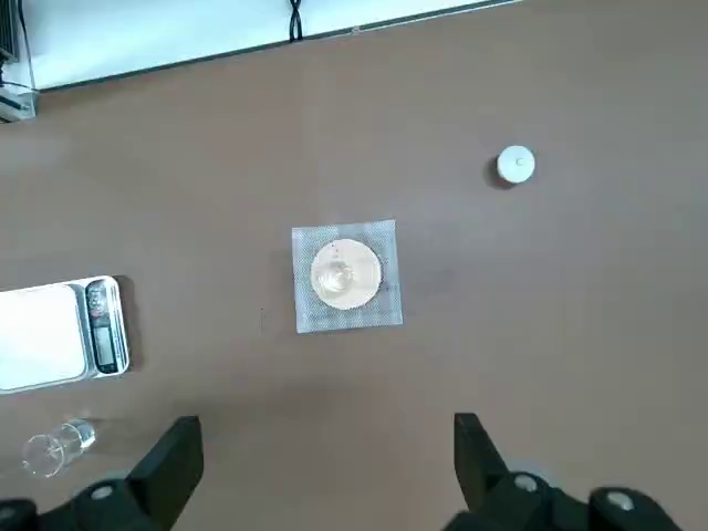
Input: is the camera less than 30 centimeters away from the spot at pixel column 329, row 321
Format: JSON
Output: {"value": false}
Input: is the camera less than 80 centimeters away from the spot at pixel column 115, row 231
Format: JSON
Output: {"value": true}
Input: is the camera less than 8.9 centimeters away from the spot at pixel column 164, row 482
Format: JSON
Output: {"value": false}
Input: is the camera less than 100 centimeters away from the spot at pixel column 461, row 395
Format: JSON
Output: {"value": true}
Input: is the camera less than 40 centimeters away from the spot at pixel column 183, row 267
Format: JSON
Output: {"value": false}
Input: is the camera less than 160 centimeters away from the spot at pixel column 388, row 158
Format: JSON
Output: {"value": true}
